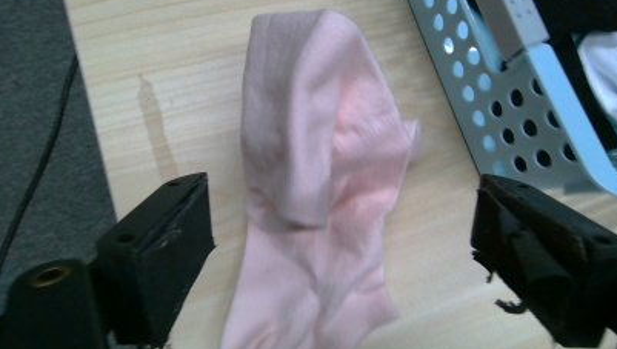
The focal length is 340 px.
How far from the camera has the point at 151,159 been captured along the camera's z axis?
0.19m

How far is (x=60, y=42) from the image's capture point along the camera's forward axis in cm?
84.9

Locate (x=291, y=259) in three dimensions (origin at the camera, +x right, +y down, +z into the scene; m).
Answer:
(-0.009, 0.048, 0.189)

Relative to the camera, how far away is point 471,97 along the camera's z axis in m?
0.19

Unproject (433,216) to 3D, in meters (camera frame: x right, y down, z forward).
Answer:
(0.075, 0.025, 0.200)

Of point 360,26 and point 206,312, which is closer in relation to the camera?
point 206,312

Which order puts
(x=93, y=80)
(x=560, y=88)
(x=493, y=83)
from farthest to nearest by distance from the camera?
(x=93, y=80)
(x=493, y=83)
(x=560, y=88)

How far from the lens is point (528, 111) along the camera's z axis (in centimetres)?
15.1

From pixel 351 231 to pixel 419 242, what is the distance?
4.2cm

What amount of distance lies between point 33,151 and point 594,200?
1043mm

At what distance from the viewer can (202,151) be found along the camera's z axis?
19.3 cm

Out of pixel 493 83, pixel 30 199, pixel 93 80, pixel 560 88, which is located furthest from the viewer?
pixel 30 199

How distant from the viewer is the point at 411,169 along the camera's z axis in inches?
8.00

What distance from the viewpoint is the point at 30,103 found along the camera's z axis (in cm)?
82.5

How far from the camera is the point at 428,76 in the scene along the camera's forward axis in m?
0.21

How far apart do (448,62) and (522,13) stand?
7.0cm

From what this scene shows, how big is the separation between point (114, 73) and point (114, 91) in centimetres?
1.1

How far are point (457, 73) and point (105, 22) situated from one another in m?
0.21

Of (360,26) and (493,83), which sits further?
(360,26)

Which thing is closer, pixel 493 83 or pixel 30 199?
pixel 493 83

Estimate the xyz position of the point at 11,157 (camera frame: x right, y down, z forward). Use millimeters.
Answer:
(-711, -40, 806)

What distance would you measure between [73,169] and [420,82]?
88.0cm

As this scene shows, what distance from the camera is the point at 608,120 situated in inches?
8.00
